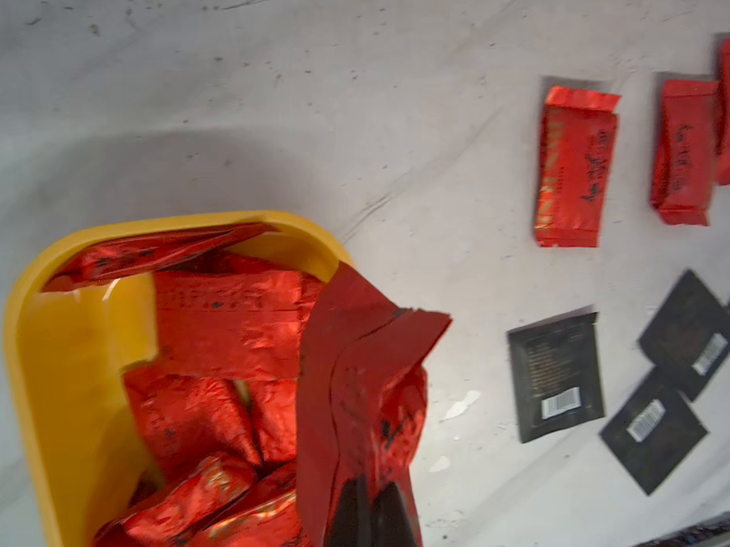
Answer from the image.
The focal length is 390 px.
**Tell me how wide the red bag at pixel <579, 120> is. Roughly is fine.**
0.05 meters

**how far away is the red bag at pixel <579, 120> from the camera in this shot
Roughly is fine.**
0.28 meters

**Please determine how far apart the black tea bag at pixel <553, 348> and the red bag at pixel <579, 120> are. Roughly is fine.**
0.16 meters

